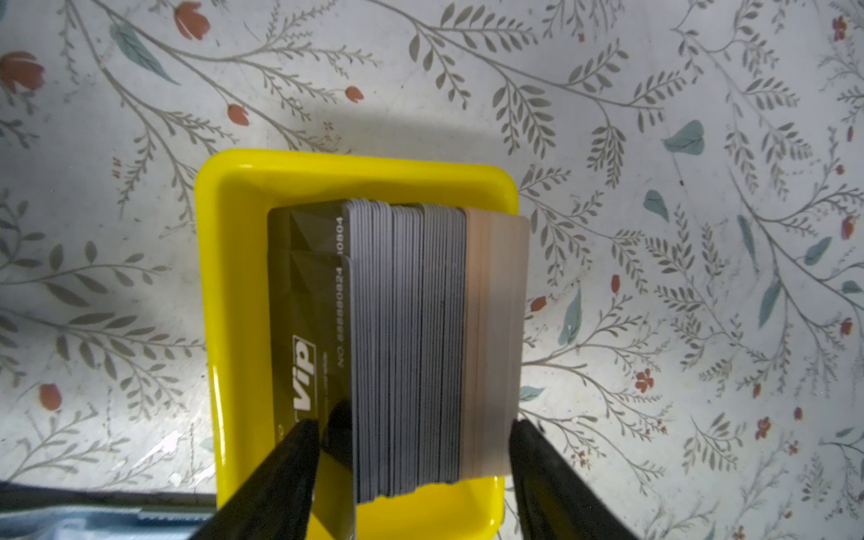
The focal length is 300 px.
Looking through the wrist camera, do I go up or down to face the credit cards @ (x=407, y=326) head-on?
(a) up (b) down
Answer: (a)
What lateral correction lines the TCP up with the credit cards @ (x=407, y=326)?
Answer: 4 millimetres left
how far is the credit cards @ (x=407, y=326) in front of gripper along the direction its pointing
Answer: 9 millimetres
